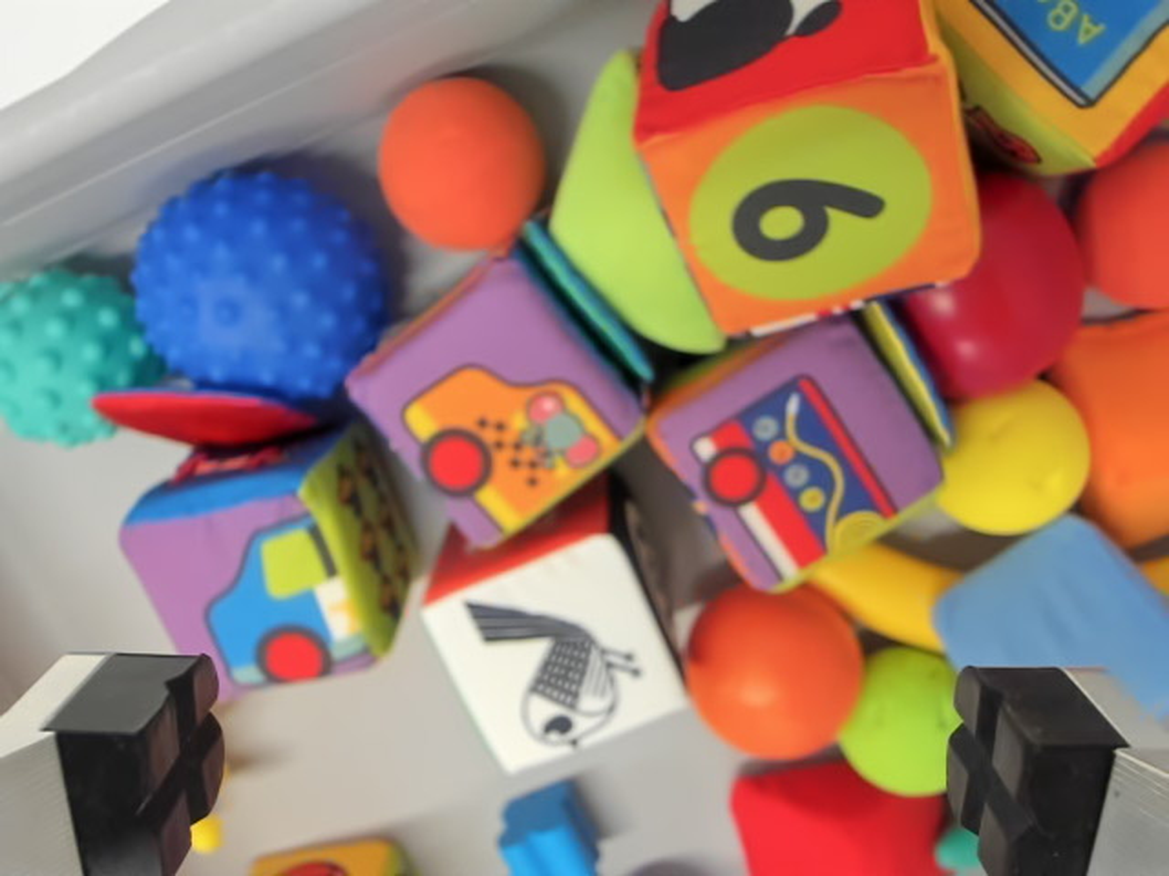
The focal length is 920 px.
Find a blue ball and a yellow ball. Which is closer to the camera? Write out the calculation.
Blue ball: at (262, 283), depth ≈ 30.4 cm
Yellow ball: at (1016, 466), depth ≈ 34.0 cm
Compare the depths: 30.4 < 34.0
Answer: blue ball
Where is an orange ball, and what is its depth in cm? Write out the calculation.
Location: (461, 159)
Edges: (461, 79), (461, 249)
Size in pixels = 249 - 79 = 170 px
Physical size ≈ 5.7 cm
Depth = focal length × physical size / size in pixels = 920 × 5.7 / 170 = 30.8 cm
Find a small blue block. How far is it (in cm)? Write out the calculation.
Location: (550, 834)
Edges: (505, 828), (594, 828)
Size in pixels = 594 - 505 = 89 px
Physical size ≈ 4.2 cm
Depth = focal length × physical size / size in pixels = 920 × 4.2 / 89 = 43.4 cm
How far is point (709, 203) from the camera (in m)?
0.257
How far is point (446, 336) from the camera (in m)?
0.306
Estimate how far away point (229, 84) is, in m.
0.270
